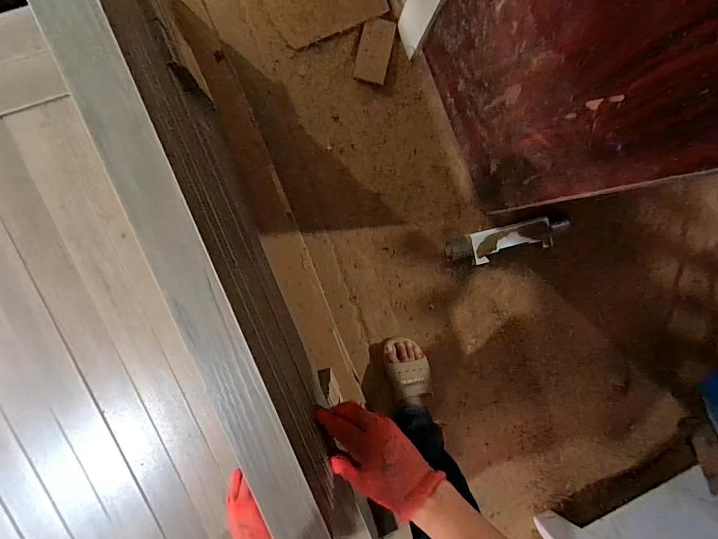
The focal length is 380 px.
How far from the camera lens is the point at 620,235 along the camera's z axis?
80.1 cm

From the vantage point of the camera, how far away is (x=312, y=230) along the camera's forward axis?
896 mm

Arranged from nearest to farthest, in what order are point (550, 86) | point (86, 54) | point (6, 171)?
point (86, 54), point (6, 171), point (550, 86)

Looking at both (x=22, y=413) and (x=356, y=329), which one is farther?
(x=356, y=329)

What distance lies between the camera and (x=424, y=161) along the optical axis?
0.92m

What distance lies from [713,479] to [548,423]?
1.085 ft

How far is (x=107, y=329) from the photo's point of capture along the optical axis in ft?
1.47

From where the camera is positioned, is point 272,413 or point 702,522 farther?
point 702,522

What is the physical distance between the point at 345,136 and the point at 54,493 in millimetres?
790

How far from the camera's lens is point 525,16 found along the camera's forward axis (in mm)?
505

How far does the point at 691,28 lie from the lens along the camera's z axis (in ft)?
1.08

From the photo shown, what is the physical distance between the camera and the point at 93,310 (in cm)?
44.5

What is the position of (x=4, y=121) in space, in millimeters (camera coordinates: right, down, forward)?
(-375, -157, 418)

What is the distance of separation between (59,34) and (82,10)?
0.92 inches

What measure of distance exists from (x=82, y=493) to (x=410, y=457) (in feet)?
1.29

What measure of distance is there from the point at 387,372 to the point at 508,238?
0.44 meters

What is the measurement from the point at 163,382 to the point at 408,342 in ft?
1.92

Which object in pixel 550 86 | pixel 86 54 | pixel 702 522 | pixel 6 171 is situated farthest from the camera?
pixel 702 522

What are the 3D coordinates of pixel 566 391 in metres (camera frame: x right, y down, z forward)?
(0.562, 0.328, 0.988)

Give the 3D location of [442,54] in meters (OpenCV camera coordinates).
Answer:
(0.174, -0.439, 0.765)

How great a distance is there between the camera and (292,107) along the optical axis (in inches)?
34.32

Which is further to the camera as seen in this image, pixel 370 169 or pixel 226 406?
pixel 370 169

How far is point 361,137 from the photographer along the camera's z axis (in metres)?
0.89
